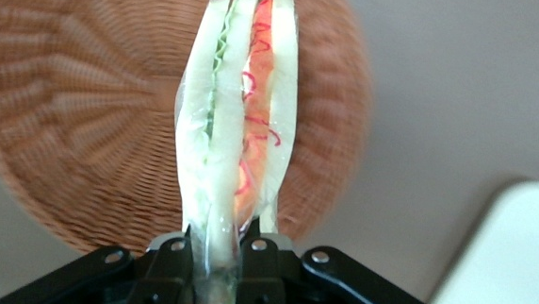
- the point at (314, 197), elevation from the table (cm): 5.5
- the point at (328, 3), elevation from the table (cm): 5.3
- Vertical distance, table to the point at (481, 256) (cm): 0.0
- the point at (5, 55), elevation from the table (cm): 3.8
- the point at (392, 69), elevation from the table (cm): 0.0
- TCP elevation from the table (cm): 16.1
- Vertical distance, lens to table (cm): 30.8
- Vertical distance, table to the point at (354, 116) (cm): 5.5
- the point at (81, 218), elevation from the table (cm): 4.0
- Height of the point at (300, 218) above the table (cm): 5.5
